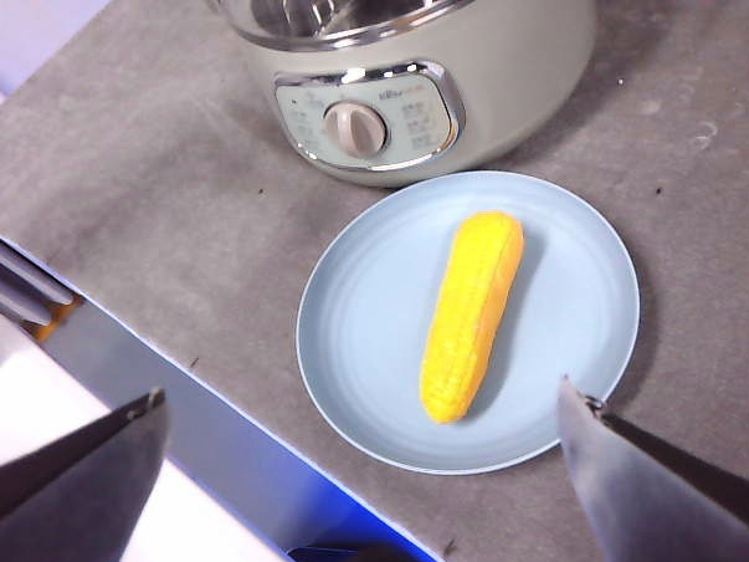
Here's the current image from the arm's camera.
| finger-to-corn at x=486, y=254 gap | 208 millimeters. |
| fingertip approach distance the plate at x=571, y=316 | 183 millimeters. |
| the plate horizontal side vs hand | Right. |
